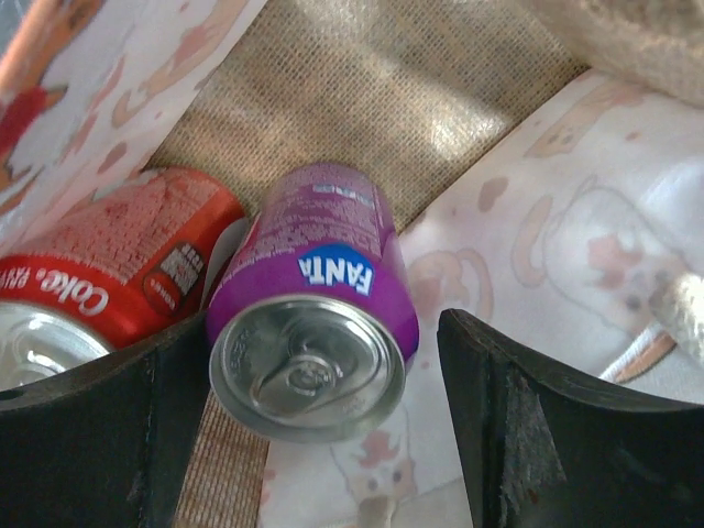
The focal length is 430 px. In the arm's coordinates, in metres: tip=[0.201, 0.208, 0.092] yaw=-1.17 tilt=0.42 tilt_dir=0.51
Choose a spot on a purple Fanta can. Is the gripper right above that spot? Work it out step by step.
Purple Fanta can: at (311, 319)
Going straight down, the gripper lands at: (329, 316)
Error right in the picture ≈ -0.002 m
Error up in the picture ≈ 0.021 m
Picture right, in the arm's axes = (cos(yaw), sin(yaw)) = (cos(-1.17), sin(-1.17)) = (0.390, -0.921)
Picture up, in the arm's axes = (-sin(yaw), cos(yaw)) = (0.921, 0.390)
Move = error right × picture right + error up × picture up = -0.002 × (0.390, -0.921) + 0.021 × (0.921, 0.390) = (0.019, 0.010) m
Target = tip + move = (0.201, 0.208) + (0.019, 0.010) = (0.220, 0.218) m
Length of the move = √(0.019² + 0.010²) = 0.021 m
Lined up (within 0.02 m)? 0.021 ≥ 0.02, so no
